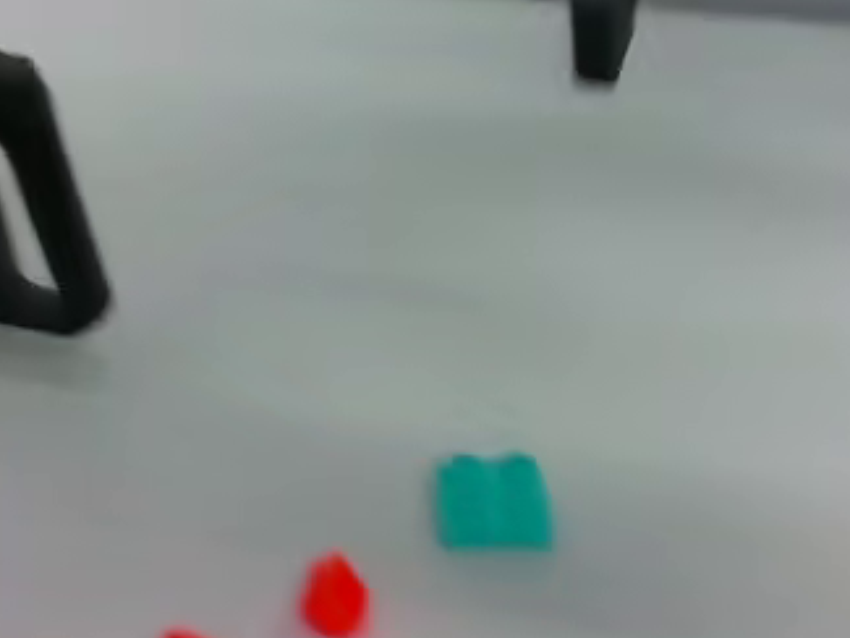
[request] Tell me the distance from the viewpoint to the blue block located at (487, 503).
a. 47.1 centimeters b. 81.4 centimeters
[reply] a
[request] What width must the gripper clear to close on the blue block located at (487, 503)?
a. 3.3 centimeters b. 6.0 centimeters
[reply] a
